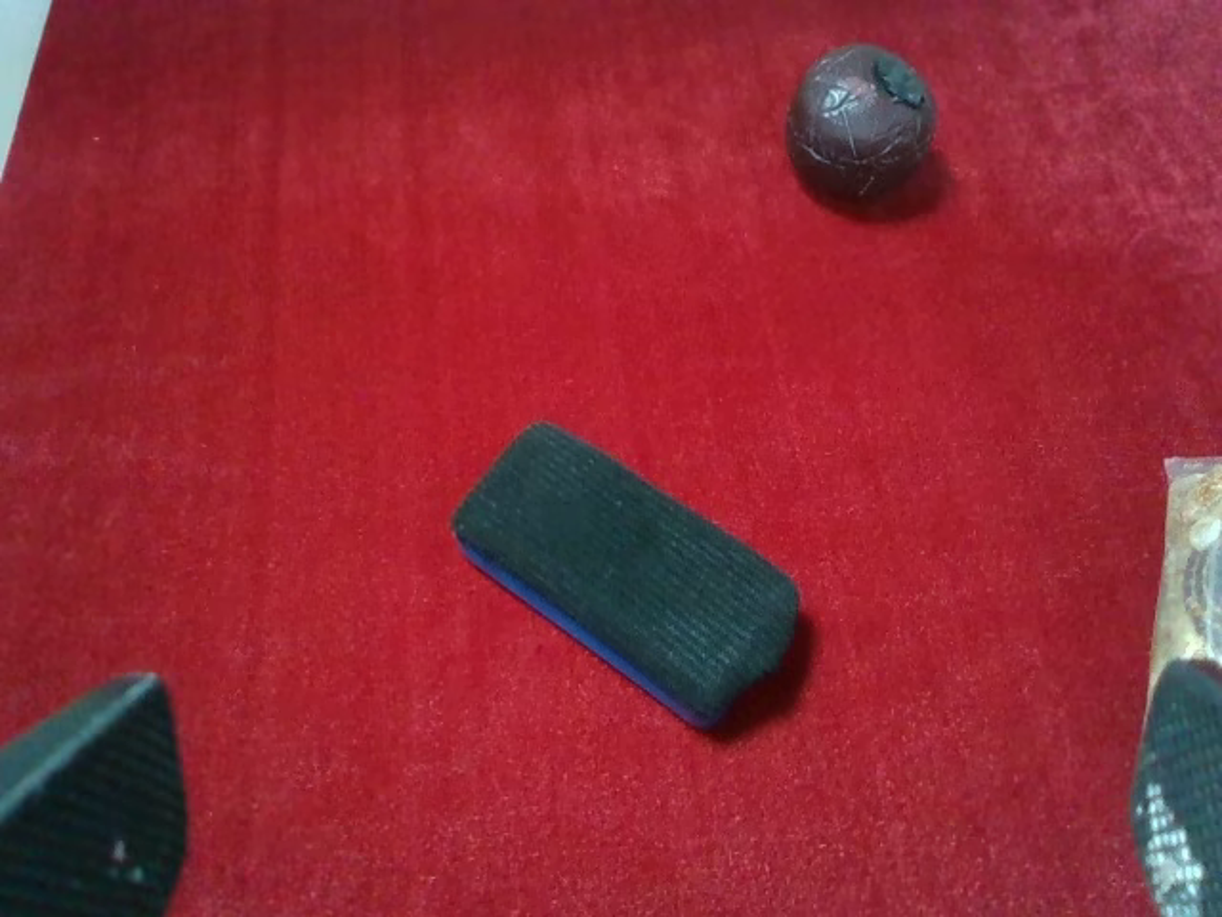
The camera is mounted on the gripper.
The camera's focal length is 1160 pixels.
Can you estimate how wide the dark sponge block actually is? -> Looks like 5.5 cm.
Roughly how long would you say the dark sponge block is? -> around 11.6 cm
